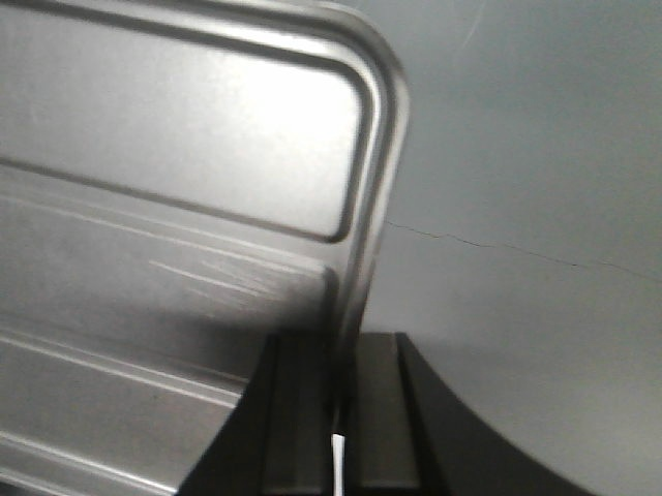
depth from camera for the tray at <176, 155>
Depth: 113 mm.
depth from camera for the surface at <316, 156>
Depth: 108 mm.
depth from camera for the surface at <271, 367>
Depth: 99 mm.
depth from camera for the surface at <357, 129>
Depth: 105 mm.
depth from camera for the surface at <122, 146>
Depth: 114 mm.
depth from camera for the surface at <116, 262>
Depth: 121 mm.
